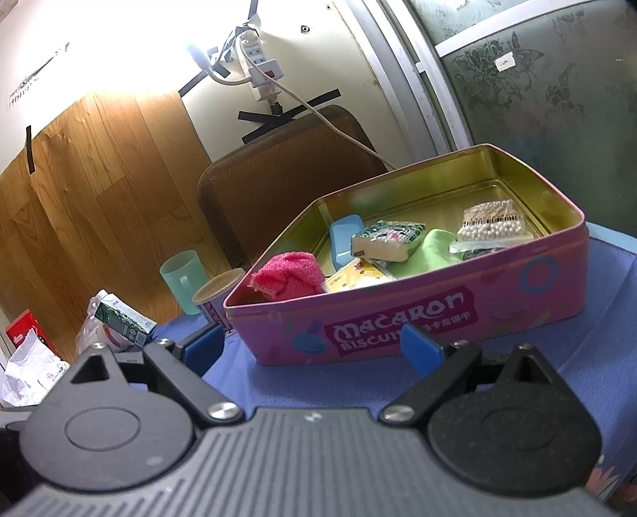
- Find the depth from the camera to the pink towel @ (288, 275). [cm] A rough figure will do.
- 28 centimetres
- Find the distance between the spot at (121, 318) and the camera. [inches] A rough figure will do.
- 18 inches
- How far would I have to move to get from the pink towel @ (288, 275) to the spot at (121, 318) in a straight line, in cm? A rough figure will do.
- 37 centimetres
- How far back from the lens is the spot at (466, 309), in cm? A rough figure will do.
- 17 centimetres
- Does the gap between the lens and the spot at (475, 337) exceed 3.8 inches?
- yes
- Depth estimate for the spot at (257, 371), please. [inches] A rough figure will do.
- 10 inches
